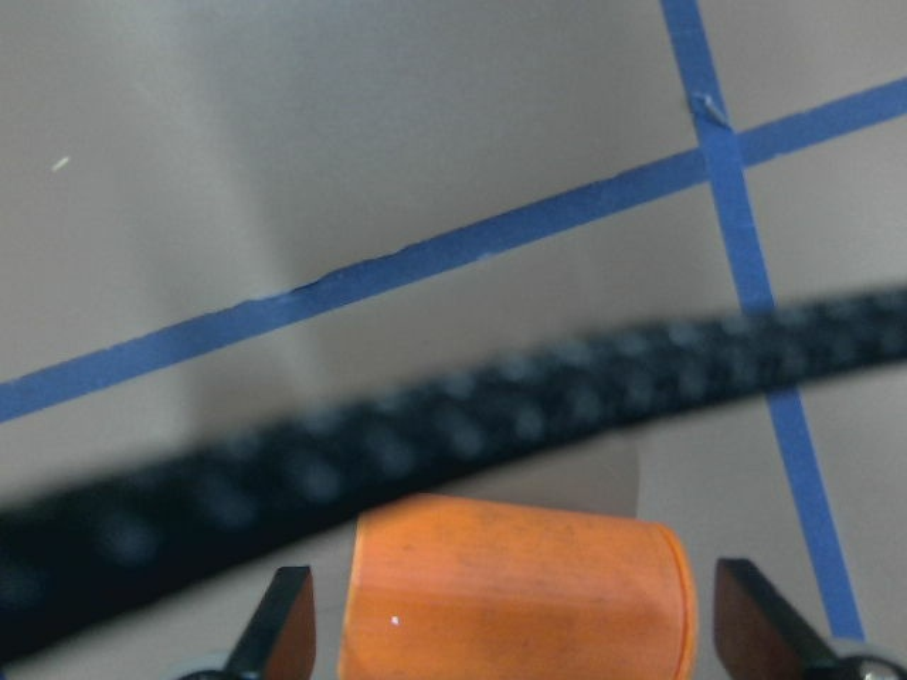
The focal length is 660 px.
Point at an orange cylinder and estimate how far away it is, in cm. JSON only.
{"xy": [471, 588], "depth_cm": 14.8}
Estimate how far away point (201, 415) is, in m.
0.181
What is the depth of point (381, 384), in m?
0.185
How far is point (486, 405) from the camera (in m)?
0.188
